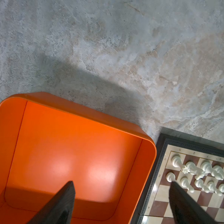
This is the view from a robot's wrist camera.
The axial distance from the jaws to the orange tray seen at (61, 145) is 95 millimetres.
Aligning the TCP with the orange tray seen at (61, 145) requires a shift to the left.
